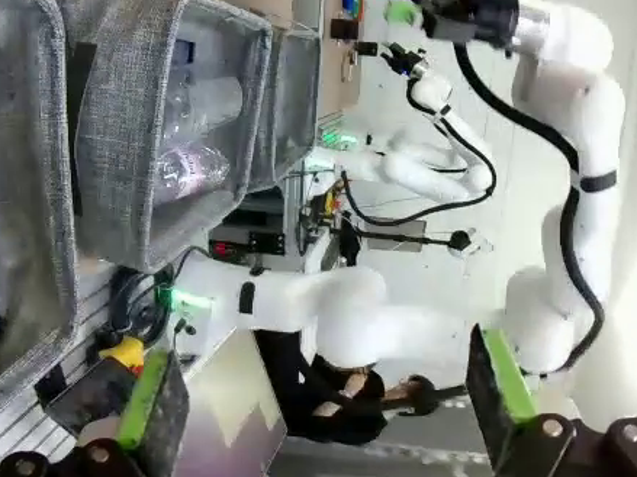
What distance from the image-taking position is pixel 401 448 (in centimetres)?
348.6

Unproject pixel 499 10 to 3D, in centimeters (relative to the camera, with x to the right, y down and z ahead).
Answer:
(22.0, -27.2, 56.5)

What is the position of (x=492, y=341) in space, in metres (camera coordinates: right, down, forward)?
(0.045, 0.027, 0.129)

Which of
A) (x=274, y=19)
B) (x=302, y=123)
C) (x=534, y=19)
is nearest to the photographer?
(x=534, y=19)

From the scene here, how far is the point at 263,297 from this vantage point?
93.1cm

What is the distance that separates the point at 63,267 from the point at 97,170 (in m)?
0.082

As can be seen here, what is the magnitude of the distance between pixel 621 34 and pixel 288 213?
2.706 meters

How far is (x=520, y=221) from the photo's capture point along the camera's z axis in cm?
355.4

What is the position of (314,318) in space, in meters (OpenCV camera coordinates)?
(-0.008, 0.144, 0.940)

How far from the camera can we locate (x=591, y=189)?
1.997 feet

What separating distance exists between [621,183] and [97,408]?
12.277ft

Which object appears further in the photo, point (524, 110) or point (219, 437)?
point (219, 437)

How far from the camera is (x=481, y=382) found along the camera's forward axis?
5.00 inches

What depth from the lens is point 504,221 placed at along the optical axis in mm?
3575

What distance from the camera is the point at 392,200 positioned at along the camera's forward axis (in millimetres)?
2973

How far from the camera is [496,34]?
1.920ft

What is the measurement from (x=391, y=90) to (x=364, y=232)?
1.167 m

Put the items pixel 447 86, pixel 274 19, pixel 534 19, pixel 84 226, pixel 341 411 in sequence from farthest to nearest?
pixel 341 411 > pixel 447 86 > pixel 274 19 > pixel 534 19 > pixel 84 226

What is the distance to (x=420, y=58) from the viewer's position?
2.107 m

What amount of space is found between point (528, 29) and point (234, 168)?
1.353 ft

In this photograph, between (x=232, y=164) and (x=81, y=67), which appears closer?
(x=81, y=67)

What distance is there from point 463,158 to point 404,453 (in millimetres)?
2164

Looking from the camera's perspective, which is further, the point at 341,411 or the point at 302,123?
the point at 341,411
